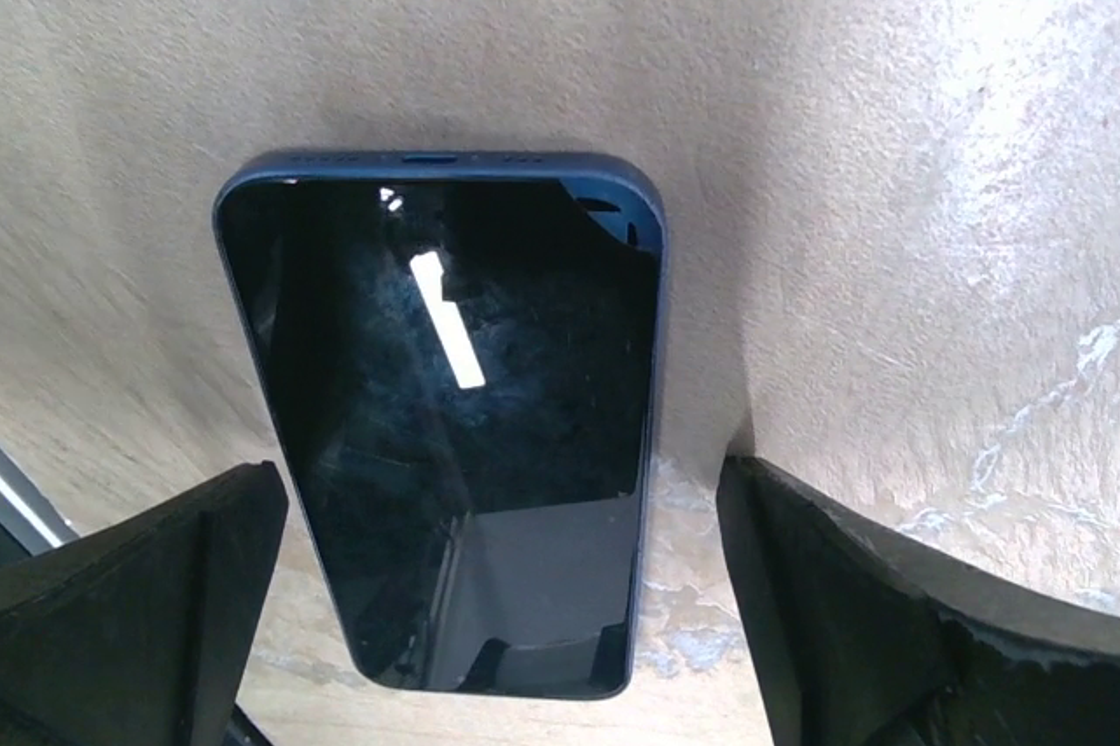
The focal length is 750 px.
**Question:** what depth is the dark blue phone at
In centimetres, please. Leave out the unit.
**Answer:** 13.2

**Question:** the dark blue phone, width
In centimetres, please. Leave out the unit.
**Answer:** 7.2

